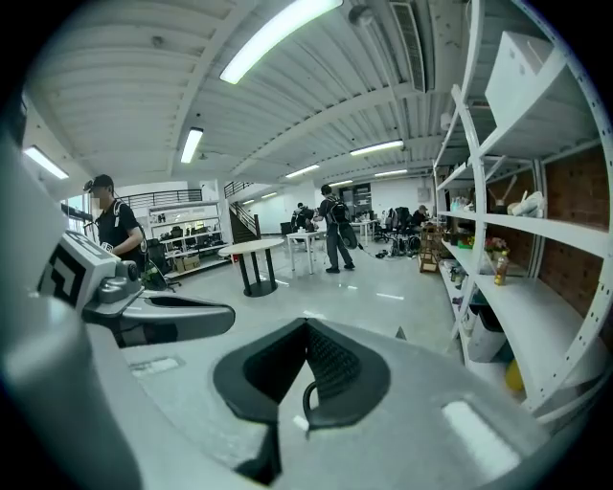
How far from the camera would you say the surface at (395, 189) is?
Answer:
around 486.3 cm
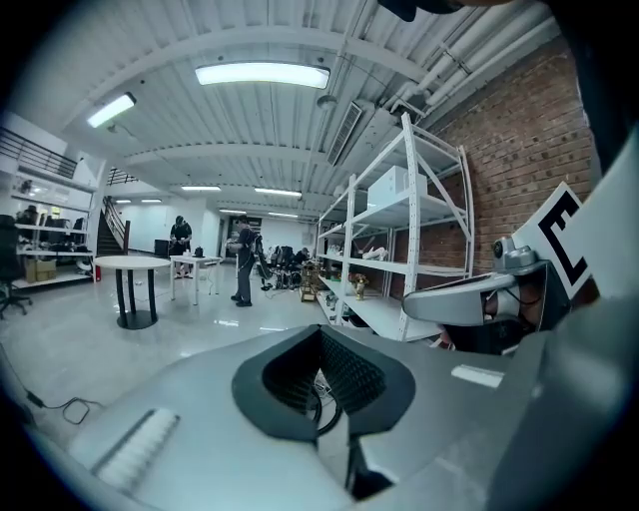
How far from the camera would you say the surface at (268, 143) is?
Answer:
around 228.4 cm
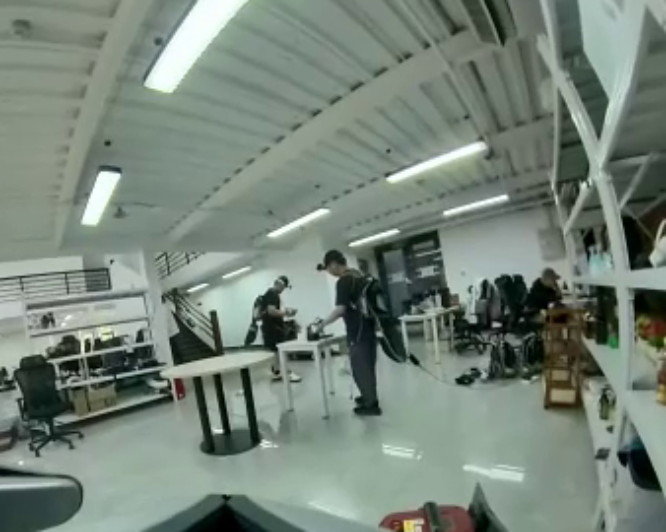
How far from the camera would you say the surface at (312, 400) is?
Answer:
around 324.9 cm
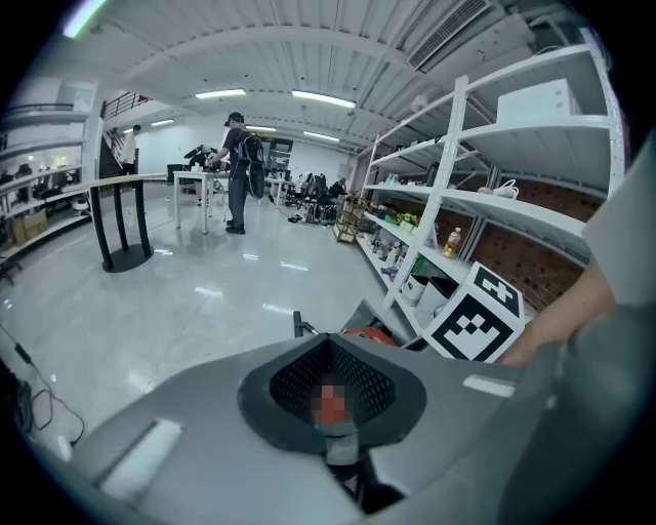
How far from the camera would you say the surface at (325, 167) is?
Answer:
around 558.1 cm
